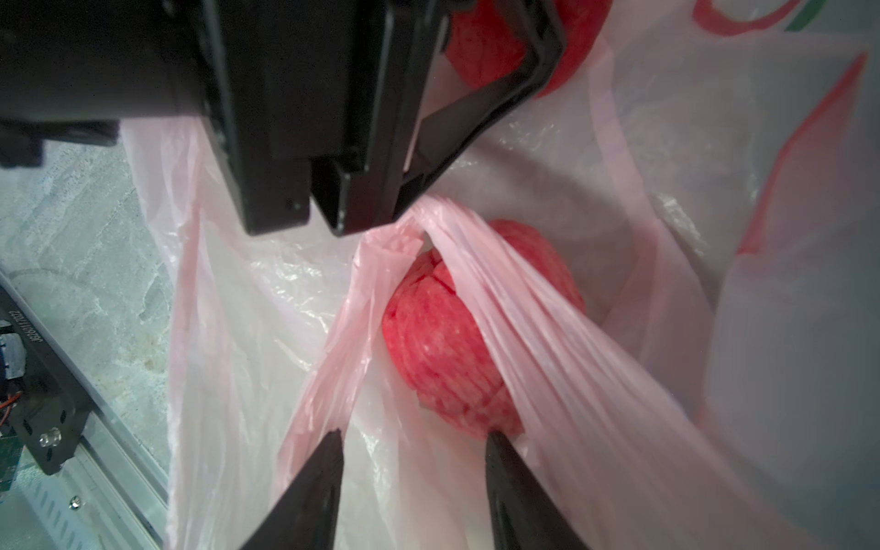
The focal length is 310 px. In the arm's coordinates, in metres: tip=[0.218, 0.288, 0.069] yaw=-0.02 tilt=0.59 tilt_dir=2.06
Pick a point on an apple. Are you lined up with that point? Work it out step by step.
Apple: at (442, 342)
Where the gripper would land: (443, 420)
Error right in the image: about 0.001 m
Error up in the image: about 0.029 m
Image right, in the arm's axes = (cos(yaw), sin(yaw)) = (cos(-0.02), sin(-0.02)) = (1.000, -0.020)
Image up, in the arm's axes = (-sin(yaw), cos(yaw)) = (0.020, 1.000)
Move = error right * image right + error up * image up = 0.001 * (1.000, -0.020) + 0.029 * (0.020, 1.000) = (0.002, 0.029) m
New position = tip + move = (0.218, 0.288) + (0.002, 0.029) = (0.220, 0.317) m
Distance to move = sqrt(0.002^2 + 0.029^2) = 0.029 m
Lined up (within 0.02 m)? 0.029 >= 0.02, so no
